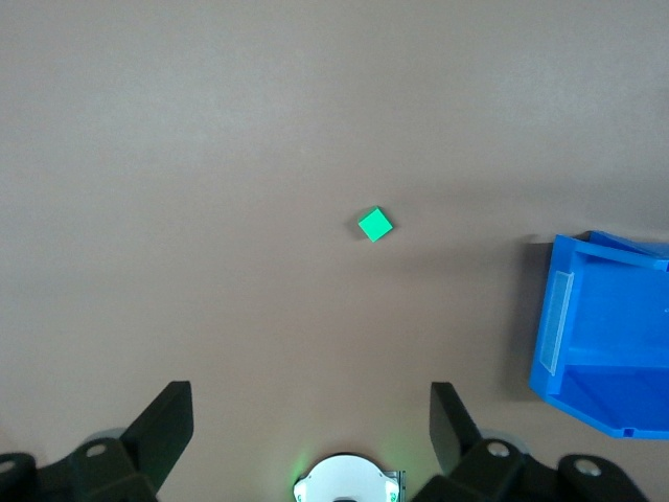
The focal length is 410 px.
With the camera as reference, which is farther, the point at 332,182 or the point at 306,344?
the point at 306,344

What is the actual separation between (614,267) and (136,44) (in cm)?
75.5

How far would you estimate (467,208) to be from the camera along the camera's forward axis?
59.1cm

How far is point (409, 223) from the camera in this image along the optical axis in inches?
23.56

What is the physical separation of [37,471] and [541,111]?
63.1 cm

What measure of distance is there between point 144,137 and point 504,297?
585 millimetres

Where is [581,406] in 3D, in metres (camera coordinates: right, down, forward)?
(0.340, 0.210, 0.559)

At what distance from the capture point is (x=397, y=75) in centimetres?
54.9

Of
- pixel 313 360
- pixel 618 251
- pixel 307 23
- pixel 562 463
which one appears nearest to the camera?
pixel 562 463

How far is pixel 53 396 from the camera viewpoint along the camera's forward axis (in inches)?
27.21

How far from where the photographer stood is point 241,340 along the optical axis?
25.67 inches

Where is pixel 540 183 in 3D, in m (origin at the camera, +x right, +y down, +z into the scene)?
(0.292, -0.103, 0.579)

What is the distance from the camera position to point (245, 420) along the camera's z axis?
27.14 inches

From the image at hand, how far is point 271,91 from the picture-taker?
0.558 m

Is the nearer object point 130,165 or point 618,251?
point 618,251

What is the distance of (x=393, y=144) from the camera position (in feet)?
1.874

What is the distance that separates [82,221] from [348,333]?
0.444m

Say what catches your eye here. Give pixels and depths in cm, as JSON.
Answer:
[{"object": "green cube", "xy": [375, 224], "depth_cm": 56.5}, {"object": "empty blue bin", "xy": [585, 335], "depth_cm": 63.0}]
